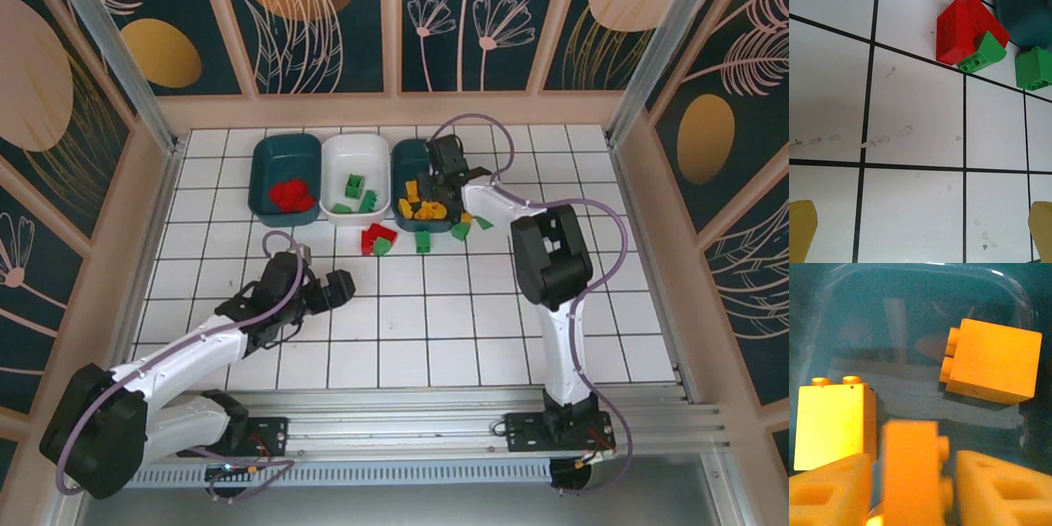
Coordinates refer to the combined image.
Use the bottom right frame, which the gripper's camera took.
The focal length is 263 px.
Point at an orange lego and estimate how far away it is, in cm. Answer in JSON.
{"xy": [910, 469], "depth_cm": 8.2}
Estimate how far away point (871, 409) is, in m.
0.14
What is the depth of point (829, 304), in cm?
16.8
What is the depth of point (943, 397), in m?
0.15
